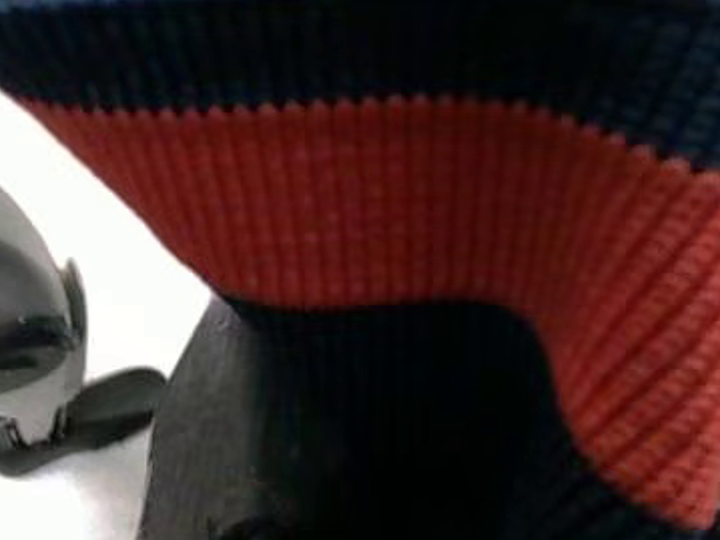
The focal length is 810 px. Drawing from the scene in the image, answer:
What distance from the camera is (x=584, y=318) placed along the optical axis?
0.224 ft

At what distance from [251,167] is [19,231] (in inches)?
15.17

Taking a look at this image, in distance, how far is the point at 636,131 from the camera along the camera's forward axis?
5.8 cm

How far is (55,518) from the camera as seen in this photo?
28.67 inches

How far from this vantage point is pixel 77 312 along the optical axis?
492mm

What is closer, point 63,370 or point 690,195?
point 690,195

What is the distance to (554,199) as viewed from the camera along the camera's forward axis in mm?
65

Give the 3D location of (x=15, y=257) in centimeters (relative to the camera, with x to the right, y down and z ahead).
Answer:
(-17.7, -0.6, 40.3)

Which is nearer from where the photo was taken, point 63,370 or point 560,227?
point 560,227

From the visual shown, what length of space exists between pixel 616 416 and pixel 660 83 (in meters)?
0.028

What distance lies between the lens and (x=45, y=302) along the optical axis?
1.451 feet

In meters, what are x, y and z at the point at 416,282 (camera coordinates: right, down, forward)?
(0.004, 0.001, 0.065)

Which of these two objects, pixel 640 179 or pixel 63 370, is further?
pixel 63 370

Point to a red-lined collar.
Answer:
(366, 195)

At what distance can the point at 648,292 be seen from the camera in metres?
0.064

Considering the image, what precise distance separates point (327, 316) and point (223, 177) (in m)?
0.013

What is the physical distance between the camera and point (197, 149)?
0.197 ft
